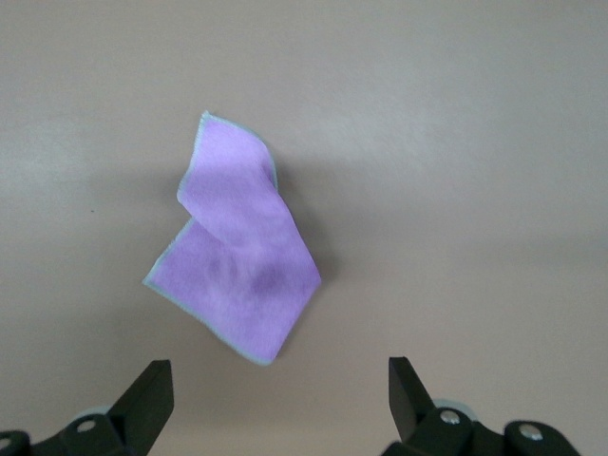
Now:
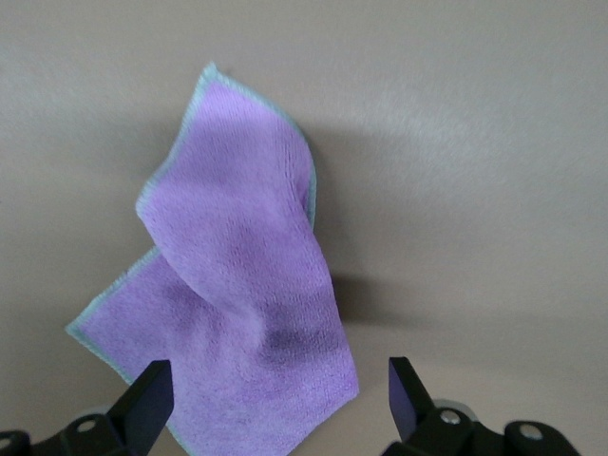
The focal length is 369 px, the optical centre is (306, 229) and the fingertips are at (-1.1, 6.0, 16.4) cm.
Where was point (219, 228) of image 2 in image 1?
[225, 198]
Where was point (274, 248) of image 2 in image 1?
[256, 203]
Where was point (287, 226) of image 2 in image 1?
[262, 189]
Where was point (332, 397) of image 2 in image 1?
[305, 282]
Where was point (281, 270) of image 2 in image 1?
[263, 213]
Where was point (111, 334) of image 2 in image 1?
[170, 280]
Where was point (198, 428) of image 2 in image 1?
[232, 323]
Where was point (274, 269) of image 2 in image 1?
[258, 213]
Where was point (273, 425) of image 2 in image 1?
[275, 307]
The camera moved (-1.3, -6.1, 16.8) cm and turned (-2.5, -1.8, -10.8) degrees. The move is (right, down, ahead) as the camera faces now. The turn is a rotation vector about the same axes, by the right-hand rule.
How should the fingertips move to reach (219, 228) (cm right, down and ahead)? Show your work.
Same point in image 1: (225, 198)
Lens distortion: small
Corrected for the turn = (225, 198) rotated by (2.5, 1.8, 10.8) degrees = (245, 168)
Shift in y = 168 - 228 = -60 px
Pixels from centre = 168 - 229 = -61 px
Depth = (focal length * move down - pixels from centre * move ahead) / shift = (369 * (-6.1) - (-61) * 16.8) / (-60) = (-2250.9 - (-1024.8)) / (-60) = -1226.1 / (-60) = 20.4 cm
Right of the camera = (x - centre x) * depth / focal length = (219 - 306) * 20.4 / 369 = -4.8 cm
Down from the camera = (y - centre y) * depth / focal length = (228 - 229) * 20.4 / 369 = -0.1 cm
From the fingertips = (right, down, depth) - fingertips = (-4.8, -0.1, 20.4) - (-1.1, 6.0, 16.4) = (-3.7, -6.1, 4.0) cm
Between the fingers? no
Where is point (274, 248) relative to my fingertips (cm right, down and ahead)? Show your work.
Same point in image 1: (256, 203)
Lens distortion: small
Corrected for the turn = (256, 203) rotated by (2.5, 1.8, 10.8) degrees = (275, 179)
Shift in y = 179 - 248 = -69 px
Pixels from centre = 179 - 229 = -50 px
Depth = (focal length * move down - pixels from centre * move ahead) / shift = (369 * (-6.1) - (-50) * 16.8) / (-69) = (-2250.9 - (-840)) / (-69) = -1410.9 / (-69) = 20.4 cm
Right of the camera = (x - centre x) * depth / focal length = (274 - 306) * 20.4 / 369 = -1.8 cm
Down from the camera = (y - centre y) * depth / focal length = (248 - 229) * 20.4 / 369 = 1.1 cm
From the fingertips = (right, down, depth) - fingertips = (-1.8, 1.1, 20.4) - (-1.1, 6.0, 16.4) = (-0.7, -4.9, 4.0) cm
Between the fingers? no
